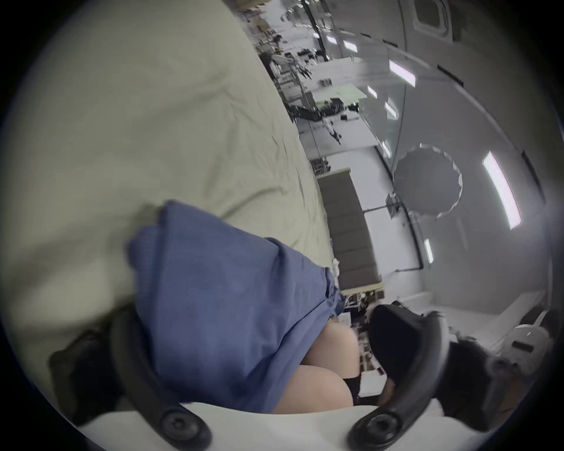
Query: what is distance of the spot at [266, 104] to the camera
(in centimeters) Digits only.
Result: 37.5
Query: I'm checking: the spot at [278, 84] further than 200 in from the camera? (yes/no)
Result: no
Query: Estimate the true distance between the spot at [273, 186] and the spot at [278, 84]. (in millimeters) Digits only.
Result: 4537
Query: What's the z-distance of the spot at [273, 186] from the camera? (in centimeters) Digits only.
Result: 26.9
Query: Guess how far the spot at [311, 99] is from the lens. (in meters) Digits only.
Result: 3.071
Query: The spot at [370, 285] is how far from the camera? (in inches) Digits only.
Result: 48.0
